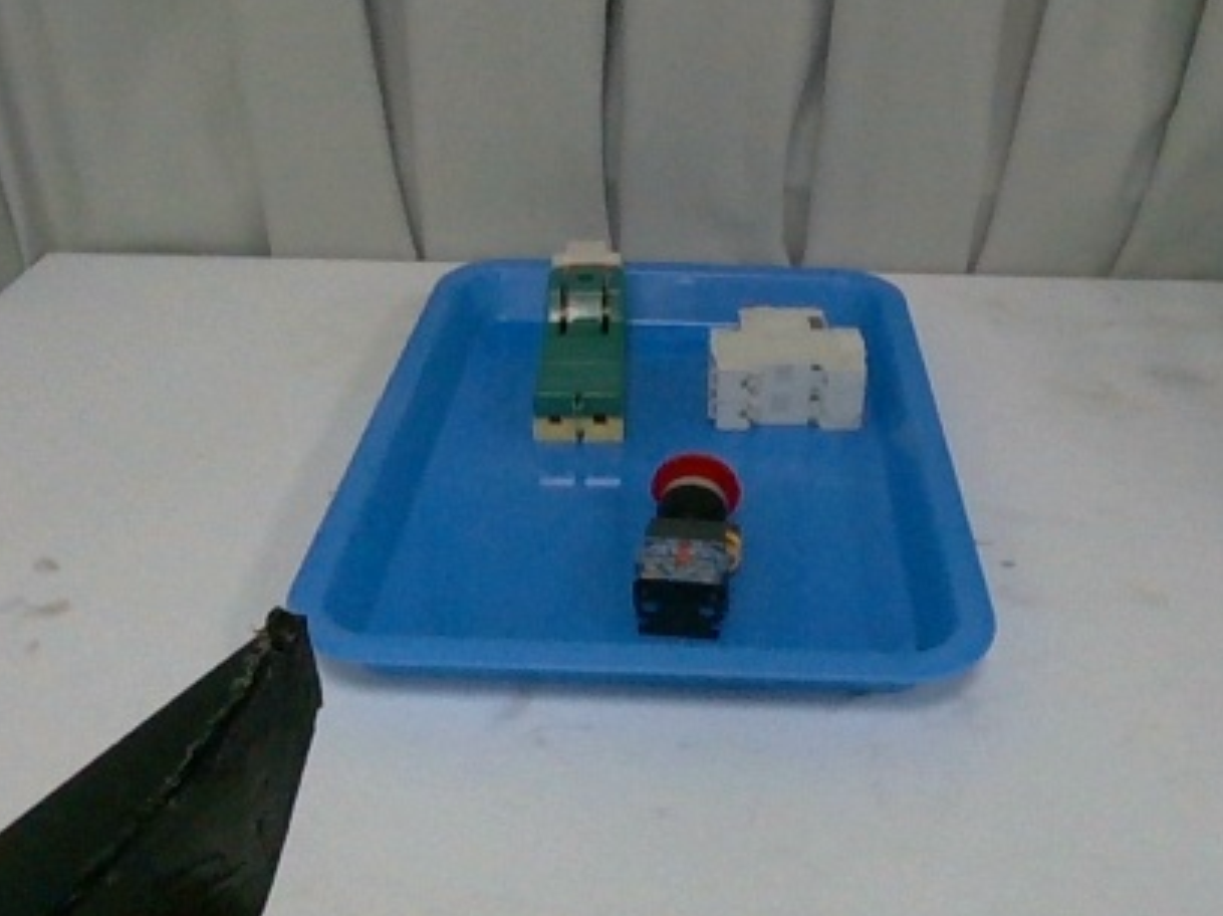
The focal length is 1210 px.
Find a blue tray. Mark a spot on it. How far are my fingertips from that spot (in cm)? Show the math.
Where the fingertips would meet: pixel (779, 641), depth ≈ 10.2 cm
Blue tray: pixel (471, 552), depth ≈ 52.8 cm
Ahead = object depth − fingertip depth = 52.8 − 10.2 = 42.6 cm
Right of the fingertips ≈ -9.8 cm
Down from the fingertips ≈ 5.1 cm
Straight-line distance = √(ahead² + right² + down²) = √(42.6² + (-9.8)² + 5.1²) = 44.0 cm
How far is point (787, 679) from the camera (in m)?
0.430
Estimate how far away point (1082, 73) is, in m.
0.683
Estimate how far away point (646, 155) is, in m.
0.711
